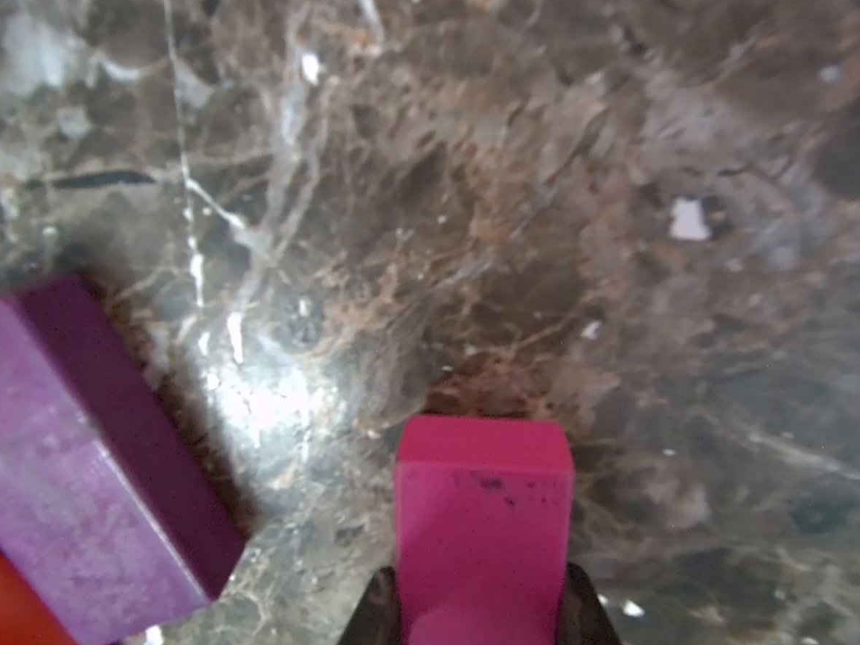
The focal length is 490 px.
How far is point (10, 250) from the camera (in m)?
0.09
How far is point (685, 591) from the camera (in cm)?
10.7
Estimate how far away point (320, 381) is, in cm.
9.3
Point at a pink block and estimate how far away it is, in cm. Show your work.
Position in the image: (485, 474)
Endpoints: (397, 574), (564, 574)
Span in pixels = 564 - 397 = 167 px
True span ≈ 2.8 cm
Depth = focal length · true span / span in pixels = 490 · 2.8 / 167 = 8.2 cm
